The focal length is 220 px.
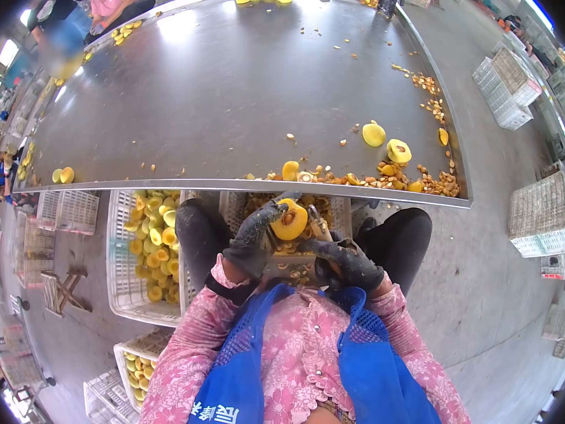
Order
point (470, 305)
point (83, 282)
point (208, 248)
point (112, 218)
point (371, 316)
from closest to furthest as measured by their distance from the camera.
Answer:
1. point (371, 316)
2. point (208, 248)
3. point (112, 218)
4. point (470, 305)
5. point (83, 282)

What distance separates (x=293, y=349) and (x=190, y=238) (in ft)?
0.971

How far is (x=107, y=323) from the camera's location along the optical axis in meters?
0.807

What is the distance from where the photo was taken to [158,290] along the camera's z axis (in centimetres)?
73.0

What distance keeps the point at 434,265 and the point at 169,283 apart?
114.4cm

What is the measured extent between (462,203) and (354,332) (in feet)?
1.362

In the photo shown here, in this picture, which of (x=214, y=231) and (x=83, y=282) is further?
(x=83, y=282)

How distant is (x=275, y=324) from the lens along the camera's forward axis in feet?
0.894

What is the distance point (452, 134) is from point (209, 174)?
0.667 meters

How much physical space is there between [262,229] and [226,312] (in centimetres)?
14.8

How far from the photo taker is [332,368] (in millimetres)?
194

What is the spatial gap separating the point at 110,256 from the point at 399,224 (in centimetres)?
90.9

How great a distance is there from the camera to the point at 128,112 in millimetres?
527

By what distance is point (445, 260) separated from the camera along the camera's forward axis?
2.572 ft

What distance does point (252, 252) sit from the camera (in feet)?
1.043

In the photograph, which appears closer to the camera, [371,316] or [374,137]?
[371,316]

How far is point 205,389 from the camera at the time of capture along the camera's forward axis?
0.166m

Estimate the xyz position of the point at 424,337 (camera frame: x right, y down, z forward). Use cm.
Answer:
(67.1, 58.1, 72.2)

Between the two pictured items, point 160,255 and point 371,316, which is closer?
point 371,316

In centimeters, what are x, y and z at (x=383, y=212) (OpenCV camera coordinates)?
(41.5, 0.1, 82.6)

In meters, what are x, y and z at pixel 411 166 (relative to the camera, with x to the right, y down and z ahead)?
(0.319, -0.115, 0.460)

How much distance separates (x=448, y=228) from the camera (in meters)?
0.798

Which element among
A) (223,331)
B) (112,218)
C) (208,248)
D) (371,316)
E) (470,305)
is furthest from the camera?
(470,305)
